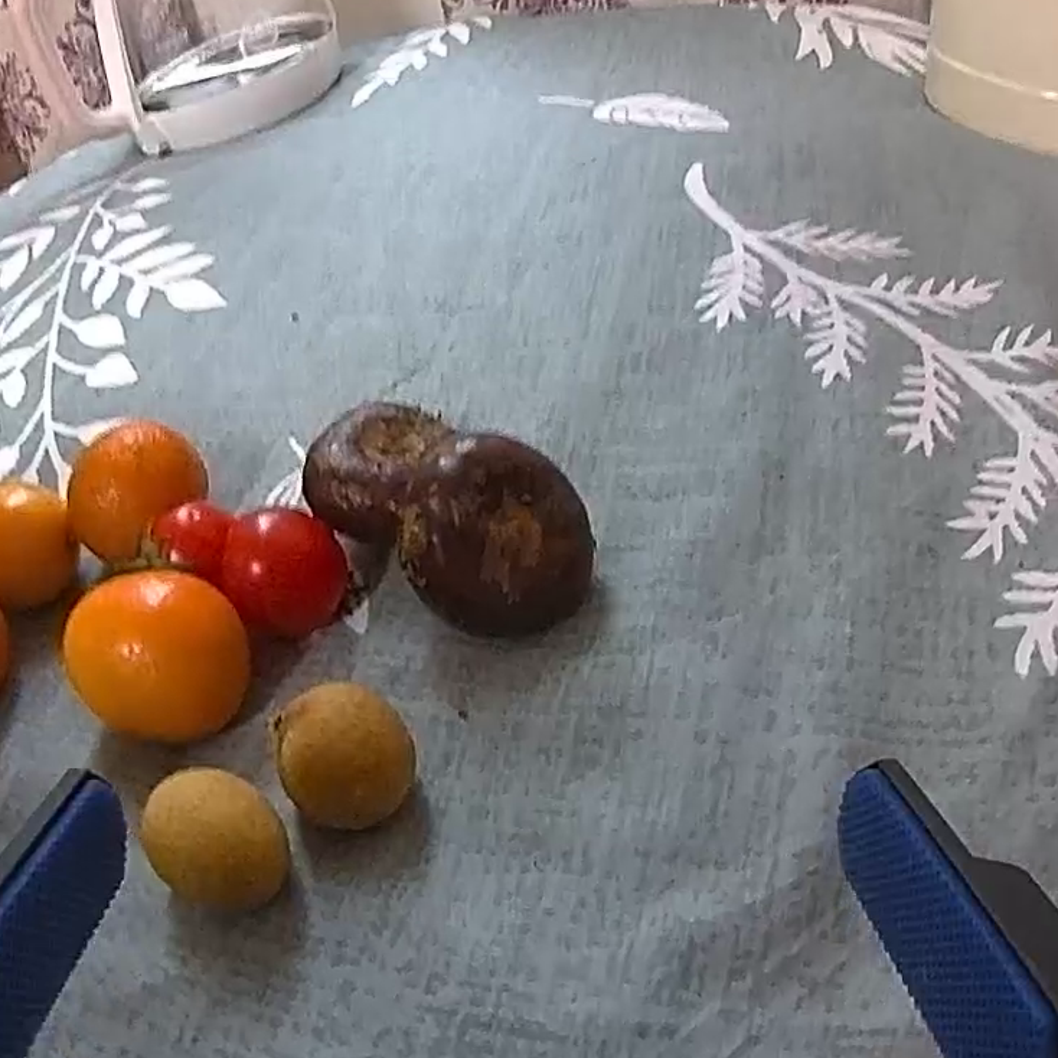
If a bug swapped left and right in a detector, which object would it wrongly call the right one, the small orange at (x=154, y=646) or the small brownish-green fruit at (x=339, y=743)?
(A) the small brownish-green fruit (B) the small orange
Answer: B
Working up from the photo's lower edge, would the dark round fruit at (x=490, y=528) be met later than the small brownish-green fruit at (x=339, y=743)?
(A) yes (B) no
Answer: A
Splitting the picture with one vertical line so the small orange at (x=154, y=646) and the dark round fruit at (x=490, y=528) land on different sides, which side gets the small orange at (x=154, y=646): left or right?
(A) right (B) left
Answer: B
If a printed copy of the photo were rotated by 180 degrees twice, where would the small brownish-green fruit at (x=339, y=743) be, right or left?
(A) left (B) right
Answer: A
